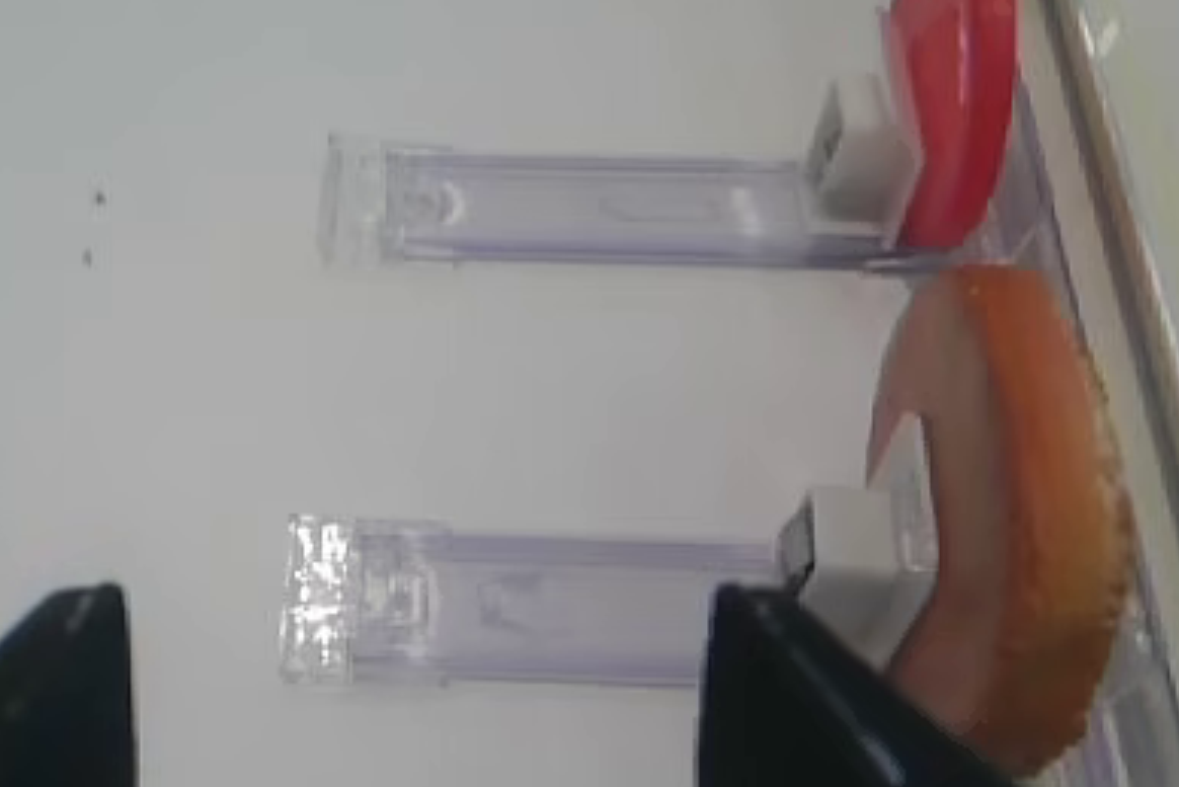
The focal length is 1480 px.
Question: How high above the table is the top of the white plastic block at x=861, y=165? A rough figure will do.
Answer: It reaches 5 centimetres.

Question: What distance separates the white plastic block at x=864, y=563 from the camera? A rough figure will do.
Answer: The white plastic block at x=864, y=563 sits about 29 centimetres away.

